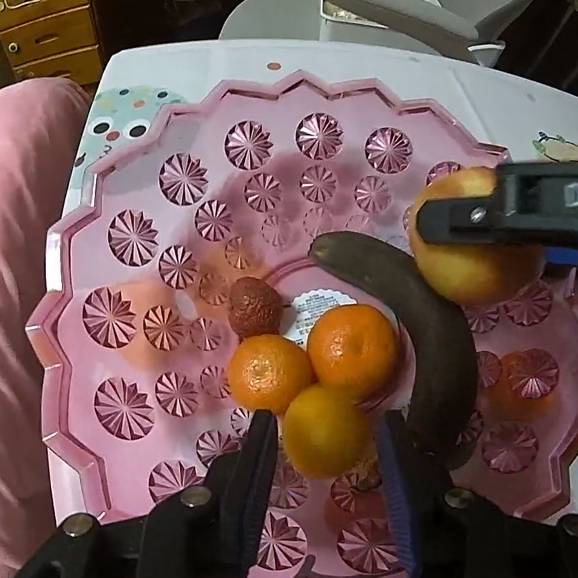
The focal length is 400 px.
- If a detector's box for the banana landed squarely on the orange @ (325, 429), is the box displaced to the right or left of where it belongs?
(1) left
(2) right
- (1)
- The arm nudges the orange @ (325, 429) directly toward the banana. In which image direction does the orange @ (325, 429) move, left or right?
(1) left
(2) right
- (2)
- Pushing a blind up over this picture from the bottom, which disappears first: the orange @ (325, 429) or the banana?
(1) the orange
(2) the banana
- (1)
